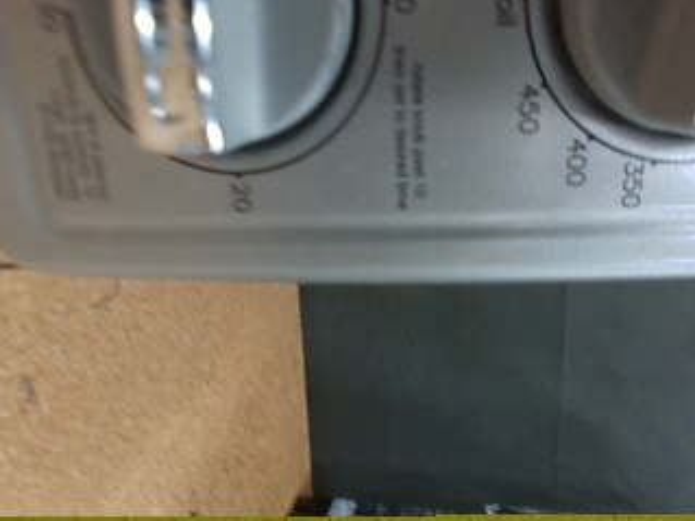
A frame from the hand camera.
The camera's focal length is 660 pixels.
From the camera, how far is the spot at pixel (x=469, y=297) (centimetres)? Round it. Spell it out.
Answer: Forty-seven centimetres
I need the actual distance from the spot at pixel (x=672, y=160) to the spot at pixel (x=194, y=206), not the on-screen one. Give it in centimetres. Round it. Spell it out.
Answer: Seven centimetres
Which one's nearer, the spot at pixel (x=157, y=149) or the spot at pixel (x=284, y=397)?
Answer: The spot at pixel (x=157, y=149)
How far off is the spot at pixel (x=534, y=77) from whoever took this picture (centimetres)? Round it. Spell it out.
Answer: Nine centimetres
